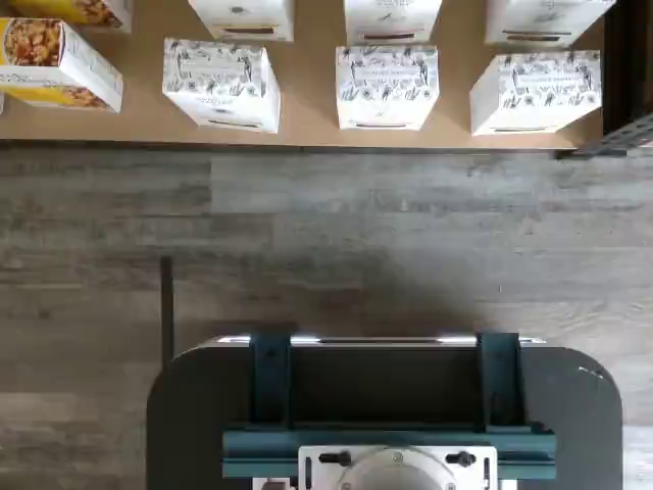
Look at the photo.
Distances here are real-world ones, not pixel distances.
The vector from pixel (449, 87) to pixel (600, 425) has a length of 51.4 centimetres.
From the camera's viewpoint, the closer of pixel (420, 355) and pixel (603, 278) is pixel (420, 355).
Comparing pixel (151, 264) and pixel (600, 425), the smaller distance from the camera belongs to pixel (600, 425).
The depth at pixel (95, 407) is 99.7 centimetres.
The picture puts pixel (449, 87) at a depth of 91.2 centimetres.
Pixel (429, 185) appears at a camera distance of 98.4 centimetres.
